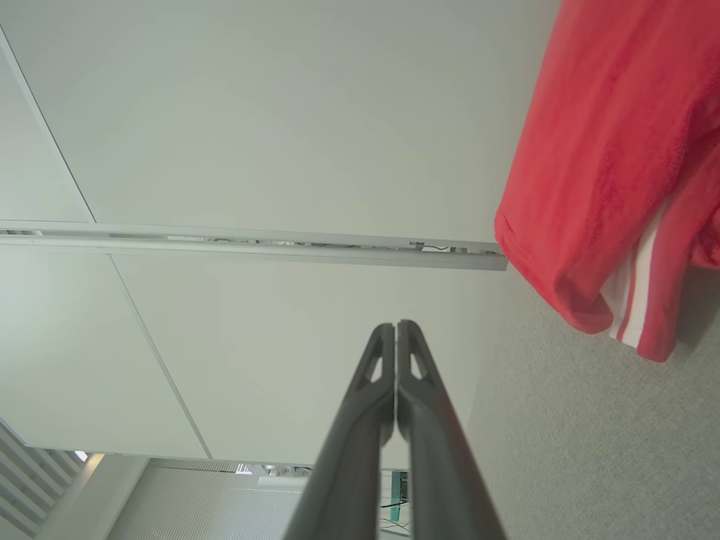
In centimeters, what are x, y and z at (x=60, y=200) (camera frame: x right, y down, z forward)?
(-48.8, -11.2, 64.7)

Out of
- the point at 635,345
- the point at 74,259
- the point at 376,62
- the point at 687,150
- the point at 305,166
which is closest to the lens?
the point at 687,150

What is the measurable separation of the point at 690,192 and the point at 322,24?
1.509 ft

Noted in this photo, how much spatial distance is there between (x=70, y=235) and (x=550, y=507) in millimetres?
815

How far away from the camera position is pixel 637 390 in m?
0.205

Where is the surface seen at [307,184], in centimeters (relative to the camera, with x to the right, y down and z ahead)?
(-7.9, -13.0, 58.6)

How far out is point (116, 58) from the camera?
52.1 centimetres

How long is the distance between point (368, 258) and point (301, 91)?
26.9 cm

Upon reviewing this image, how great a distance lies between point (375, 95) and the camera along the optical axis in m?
0.511

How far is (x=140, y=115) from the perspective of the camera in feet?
1.822

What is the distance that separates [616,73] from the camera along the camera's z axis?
0.184 m

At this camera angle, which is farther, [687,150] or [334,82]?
[334,82]

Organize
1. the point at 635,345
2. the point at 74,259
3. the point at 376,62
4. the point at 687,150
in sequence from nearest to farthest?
the point at 687,150, the point at 635,345, the point at 376,62, the point at 74,259

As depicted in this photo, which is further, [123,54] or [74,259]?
[74,259]

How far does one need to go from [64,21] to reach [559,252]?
25.42 inches

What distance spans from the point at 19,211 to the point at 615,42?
0.850 meters

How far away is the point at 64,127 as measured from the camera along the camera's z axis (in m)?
0.580

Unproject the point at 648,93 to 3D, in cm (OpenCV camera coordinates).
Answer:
(13.4, -8.3, 16.4)

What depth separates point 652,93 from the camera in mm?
163

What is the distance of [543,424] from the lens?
0.311 meters

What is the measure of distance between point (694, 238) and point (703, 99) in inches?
2.43

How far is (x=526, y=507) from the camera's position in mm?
327

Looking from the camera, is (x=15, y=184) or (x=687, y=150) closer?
(x=687, y=150)
